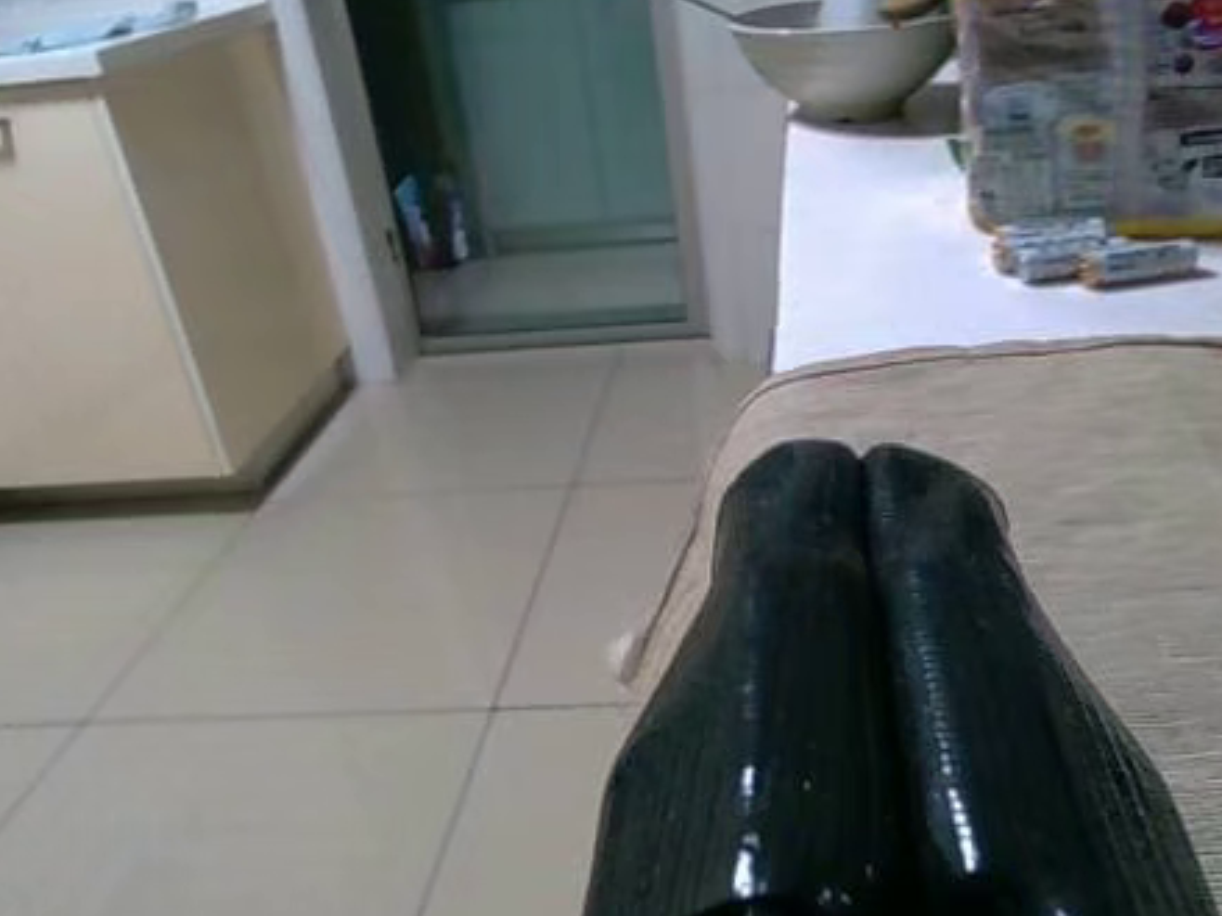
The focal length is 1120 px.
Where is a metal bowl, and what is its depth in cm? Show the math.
Pixel: (839, 73)
Opposite edges: (744, 52), (935, 72)
Apparent span = sqrt((935 - 744)**2 + (72 - 52)**2) = 192 px
Actual span ~ 12.4 cm
Distance from the camera = focal length * actual span / apparent span = 1120 * 12.4 / 192 = 72.3 cm
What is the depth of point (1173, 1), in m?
0.45
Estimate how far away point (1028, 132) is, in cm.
49.2
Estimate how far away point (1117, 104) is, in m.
0.47
